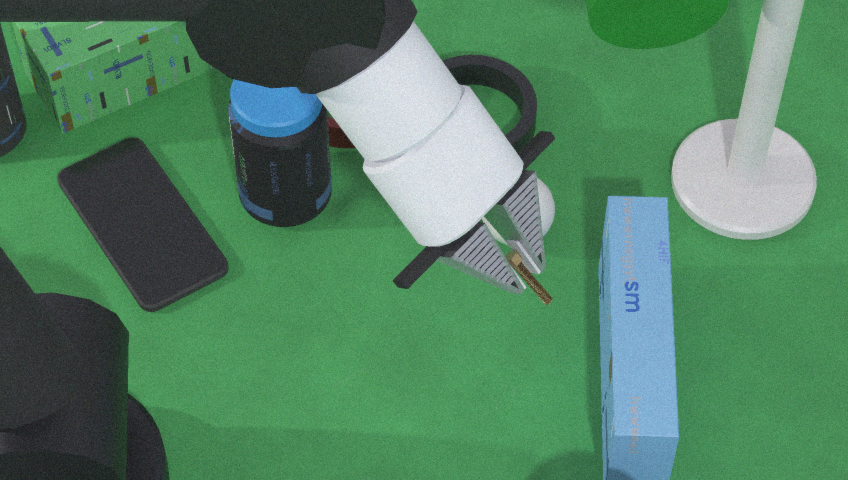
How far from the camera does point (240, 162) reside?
136.7cm

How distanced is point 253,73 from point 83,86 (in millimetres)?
437

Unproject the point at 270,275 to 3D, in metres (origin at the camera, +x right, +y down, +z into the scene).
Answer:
(-0.110, 0.026, 1.390)

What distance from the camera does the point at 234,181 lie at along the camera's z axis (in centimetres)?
143.9

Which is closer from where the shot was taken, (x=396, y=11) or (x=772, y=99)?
(x=396, y=11)

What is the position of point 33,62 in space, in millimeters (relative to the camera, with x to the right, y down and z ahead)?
(-291, -132, 1441)

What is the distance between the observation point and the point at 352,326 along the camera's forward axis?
53.74 inches

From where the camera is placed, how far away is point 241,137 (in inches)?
52.65

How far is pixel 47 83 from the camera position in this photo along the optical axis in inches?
56.10

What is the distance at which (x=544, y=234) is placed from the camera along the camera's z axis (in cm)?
138.6

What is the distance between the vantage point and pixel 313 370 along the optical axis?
1344 mm

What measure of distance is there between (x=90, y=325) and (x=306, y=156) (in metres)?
0.23

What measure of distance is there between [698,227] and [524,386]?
18.9cm

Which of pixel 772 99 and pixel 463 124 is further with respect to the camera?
pixel 772 99

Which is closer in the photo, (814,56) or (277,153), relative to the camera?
(277,153)

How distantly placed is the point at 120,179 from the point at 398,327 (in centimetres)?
24.1

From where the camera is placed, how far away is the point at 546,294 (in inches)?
44.46

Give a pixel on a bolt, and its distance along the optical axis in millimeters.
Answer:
[526, 274], 1121 millimeters
